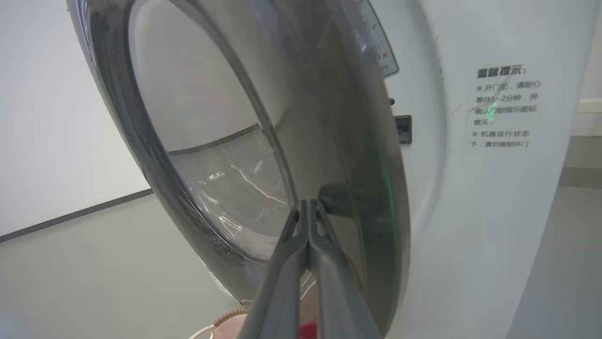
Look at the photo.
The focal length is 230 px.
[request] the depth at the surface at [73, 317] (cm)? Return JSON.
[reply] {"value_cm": 64.2}
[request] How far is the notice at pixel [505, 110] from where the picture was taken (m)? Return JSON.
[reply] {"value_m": 0.120}
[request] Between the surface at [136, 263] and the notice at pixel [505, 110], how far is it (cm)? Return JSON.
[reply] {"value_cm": 106.3}
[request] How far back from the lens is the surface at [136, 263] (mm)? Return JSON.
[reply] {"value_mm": 812}
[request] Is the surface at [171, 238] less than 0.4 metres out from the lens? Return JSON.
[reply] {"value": false}
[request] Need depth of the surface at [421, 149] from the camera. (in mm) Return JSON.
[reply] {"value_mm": 167}
